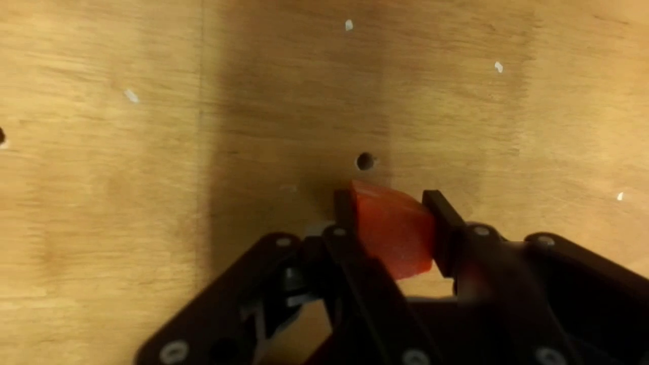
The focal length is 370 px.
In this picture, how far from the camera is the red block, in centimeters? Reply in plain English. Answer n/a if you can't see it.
Close to 15.4 centimetres.

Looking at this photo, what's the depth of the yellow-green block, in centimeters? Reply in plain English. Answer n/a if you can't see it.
n/a

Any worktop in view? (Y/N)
Y

